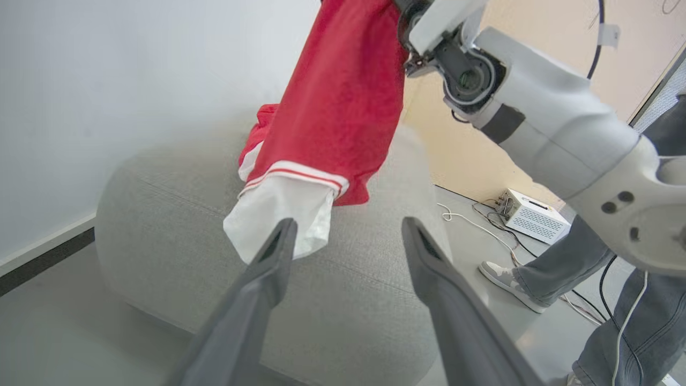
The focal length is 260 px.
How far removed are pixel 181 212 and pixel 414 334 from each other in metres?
0.349

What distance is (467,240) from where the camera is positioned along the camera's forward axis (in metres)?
1.325

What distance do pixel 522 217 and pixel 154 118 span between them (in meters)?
1.854

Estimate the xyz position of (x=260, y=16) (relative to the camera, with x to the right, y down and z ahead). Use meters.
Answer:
(-0.270, -0.613, 0.830)

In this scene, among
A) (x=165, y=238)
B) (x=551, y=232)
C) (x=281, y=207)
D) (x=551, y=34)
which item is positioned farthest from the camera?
(x=551, y=232)

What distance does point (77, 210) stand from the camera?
52.9 centimetres

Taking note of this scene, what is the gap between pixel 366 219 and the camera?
1.312 ft

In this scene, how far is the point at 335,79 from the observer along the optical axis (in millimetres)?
230

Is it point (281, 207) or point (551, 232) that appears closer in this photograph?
point (281, 207)

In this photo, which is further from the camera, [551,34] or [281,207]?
[551,34]

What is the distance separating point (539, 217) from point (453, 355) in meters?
1.888

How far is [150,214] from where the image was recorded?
34.5 cm

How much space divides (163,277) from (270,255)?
1.223ft

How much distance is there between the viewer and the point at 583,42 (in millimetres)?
1224

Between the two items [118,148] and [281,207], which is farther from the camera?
[118,148]

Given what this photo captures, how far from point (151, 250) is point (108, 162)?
365 millimetres

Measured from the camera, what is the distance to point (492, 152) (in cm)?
166.4

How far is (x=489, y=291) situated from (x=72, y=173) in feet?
4.223

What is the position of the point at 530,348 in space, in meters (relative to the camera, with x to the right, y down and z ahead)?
(0.613, 0.469, 0.828)

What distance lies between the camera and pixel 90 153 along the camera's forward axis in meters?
0.513

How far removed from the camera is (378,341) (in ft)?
1.121

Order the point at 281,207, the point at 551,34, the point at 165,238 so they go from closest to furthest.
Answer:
the point at 281,207, the point at 165,238, the point at 551,34

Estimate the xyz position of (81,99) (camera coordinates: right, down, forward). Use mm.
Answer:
(-485, -196, 459)
